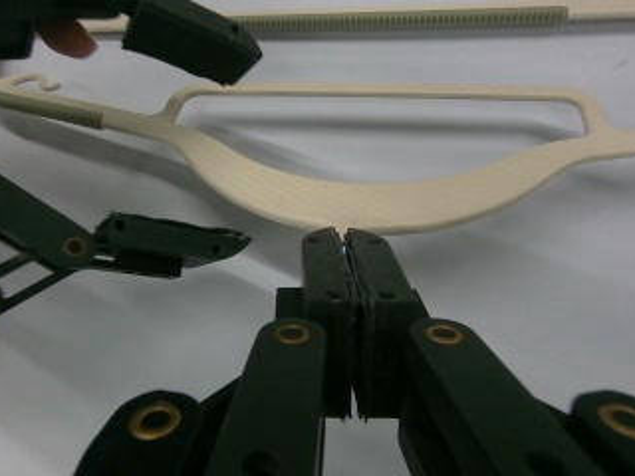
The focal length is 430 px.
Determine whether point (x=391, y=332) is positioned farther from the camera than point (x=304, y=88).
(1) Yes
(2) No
(2) No
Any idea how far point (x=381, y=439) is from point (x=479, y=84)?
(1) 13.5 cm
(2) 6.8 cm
(1) 13.5 cm
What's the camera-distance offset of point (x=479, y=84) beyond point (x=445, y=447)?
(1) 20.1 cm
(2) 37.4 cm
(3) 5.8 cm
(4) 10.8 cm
(4) 10.8 cm
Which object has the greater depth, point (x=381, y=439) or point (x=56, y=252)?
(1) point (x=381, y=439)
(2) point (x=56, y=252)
(1) point (x=381, y=439)
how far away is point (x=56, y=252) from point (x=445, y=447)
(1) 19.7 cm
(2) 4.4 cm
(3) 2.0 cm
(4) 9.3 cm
(4) 9.3 cm
